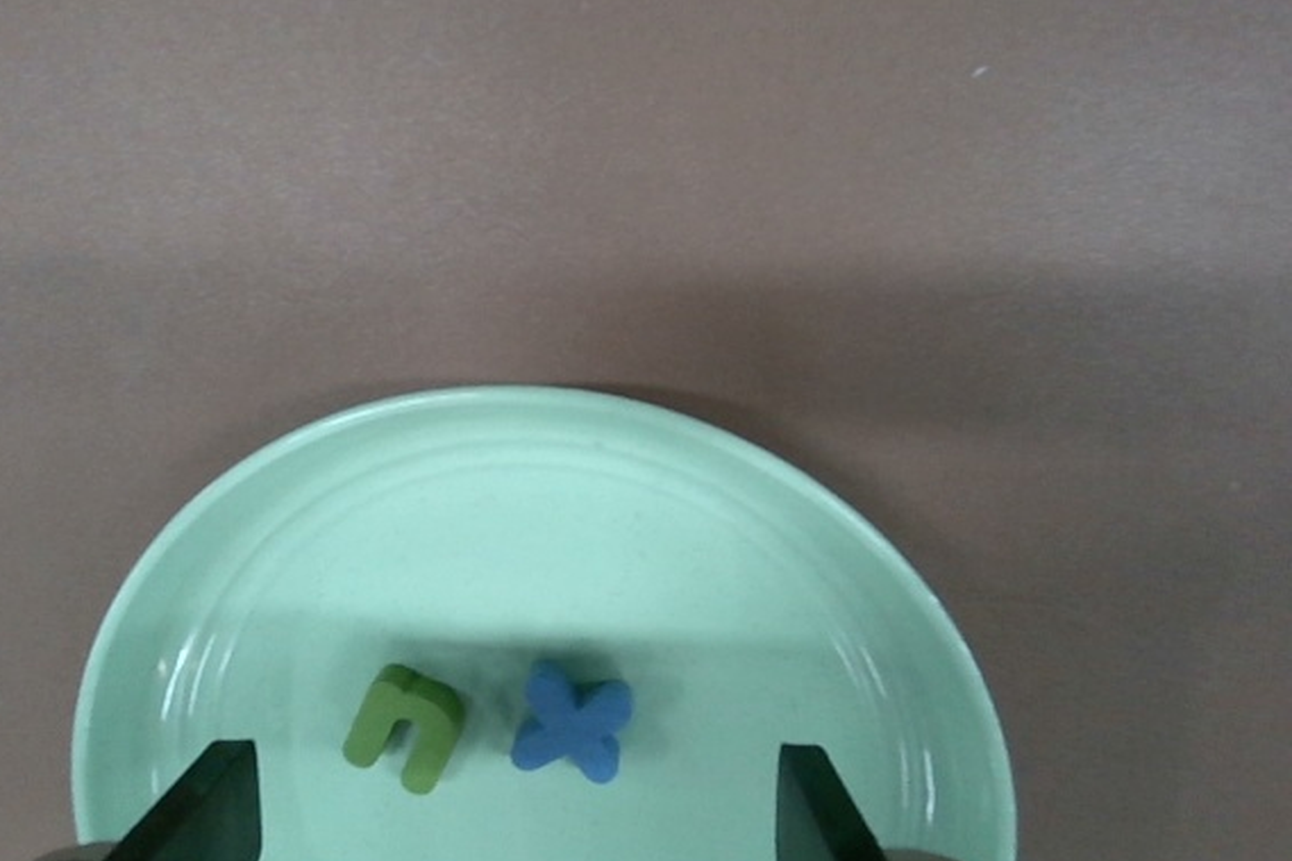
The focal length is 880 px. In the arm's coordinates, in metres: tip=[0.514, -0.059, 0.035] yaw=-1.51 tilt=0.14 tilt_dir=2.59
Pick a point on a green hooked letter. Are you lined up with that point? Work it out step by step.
Green hooked letter: at (434, 728)
Going straight down, the gripper lands at: (537, 712)
Error right in the picture ~ -0.023 m
Error up in the picture ~ -0.005 m
Picture right, in the arm's axes = (cos(yaw), sin(yaw)) = (cos(-1.51), sin(-1.51)) = (0.061, -0.998)
Picture up, in the arm's axes = (-sin(yaw), cos(yaw)) = (0.998, 0.061)
Move = error right * picture right + error up * picture up = -0.023 * (0.061, -0.998) + (-0.005) * (0.998, 0.061) = (-0.006, 0.023) m
Target = tip + move = (0.514, -0.059) + (-0.006, 0.023) = (0.508, -0.036) m
Length of the move = sqrt((-0.006)**2 + 0.023**2) = 0.024 m
Lined up (within 0.02 m)? 0.024 >= 0.02, so no
